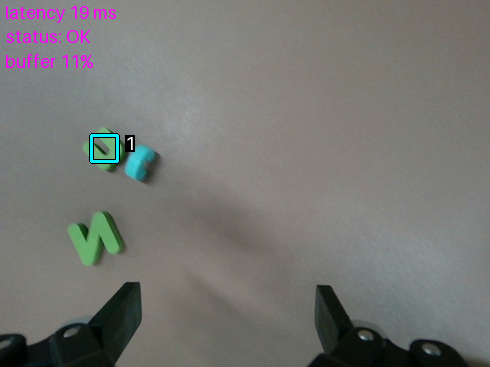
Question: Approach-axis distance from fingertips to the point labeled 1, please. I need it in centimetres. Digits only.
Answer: 6.0

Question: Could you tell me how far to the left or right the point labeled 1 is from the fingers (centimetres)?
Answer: left 9.4

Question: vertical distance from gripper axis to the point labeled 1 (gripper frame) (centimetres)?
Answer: up 8.5

